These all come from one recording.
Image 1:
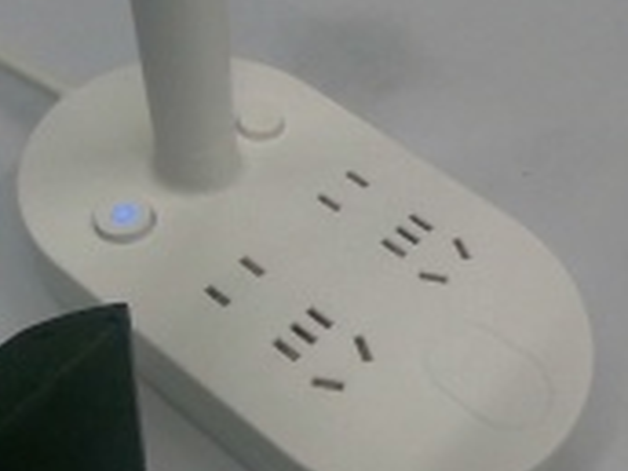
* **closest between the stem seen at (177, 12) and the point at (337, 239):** the stem seen at (177, 12)
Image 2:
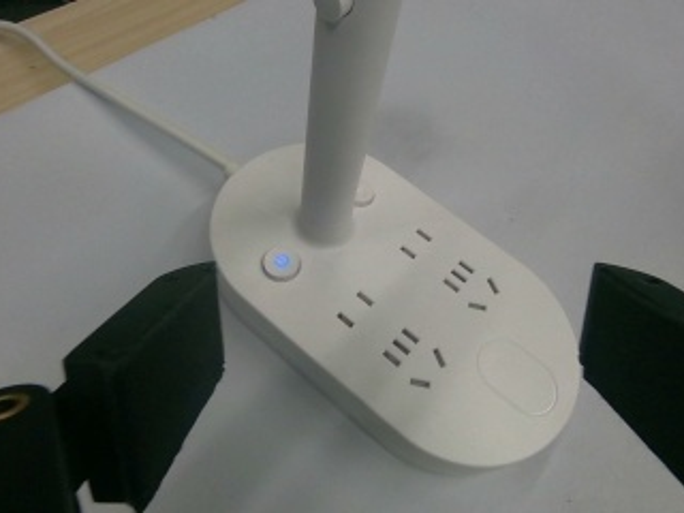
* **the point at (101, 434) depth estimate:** 6.7 cm
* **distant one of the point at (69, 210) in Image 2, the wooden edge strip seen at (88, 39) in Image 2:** the wooden edge strip seen at (88, 39) in Image 2
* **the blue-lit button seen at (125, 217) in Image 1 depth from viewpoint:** 22.3 cm
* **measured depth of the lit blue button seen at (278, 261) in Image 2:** 19.5 cm
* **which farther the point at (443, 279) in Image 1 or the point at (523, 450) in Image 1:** the point at (443, 279) in Image 1
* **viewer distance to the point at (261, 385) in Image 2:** 20.1 cm
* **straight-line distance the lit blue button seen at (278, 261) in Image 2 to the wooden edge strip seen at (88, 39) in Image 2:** 24.1 cm
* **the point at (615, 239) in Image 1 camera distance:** 26.9 cm
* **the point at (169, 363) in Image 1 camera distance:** 20.3 cm
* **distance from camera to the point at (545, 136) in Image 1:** 29.8 cm
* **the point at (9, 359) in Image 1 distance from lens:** 8.3 cm
